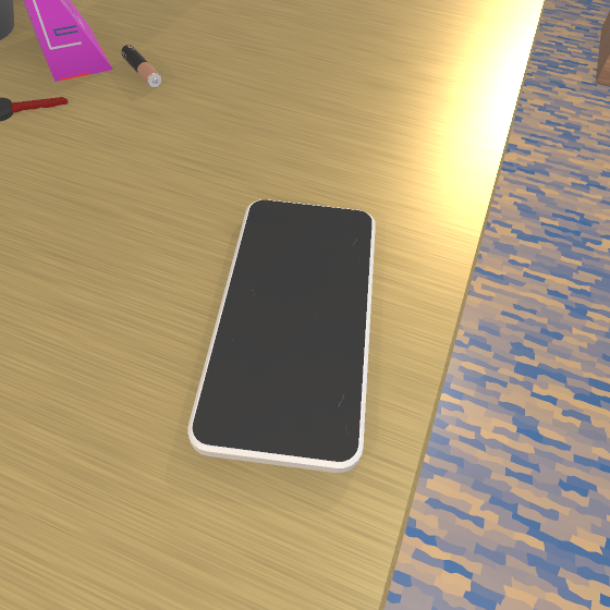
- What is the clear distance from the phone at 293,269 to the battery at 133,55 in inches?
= 5.5
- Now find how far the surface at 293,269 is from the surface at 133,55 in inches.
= 8.8
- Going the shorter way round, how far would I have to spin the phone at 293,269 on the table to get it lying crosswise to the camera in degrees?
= 83
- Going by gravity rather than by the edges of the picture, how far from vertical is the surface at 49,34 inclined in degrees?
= 0
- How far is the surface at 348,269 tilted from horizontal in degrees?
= 0
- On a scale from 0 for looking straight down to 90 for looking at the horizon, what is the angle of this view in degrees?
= 37
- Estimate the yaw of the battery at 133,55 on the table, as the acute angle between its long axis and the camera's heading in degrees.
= 38
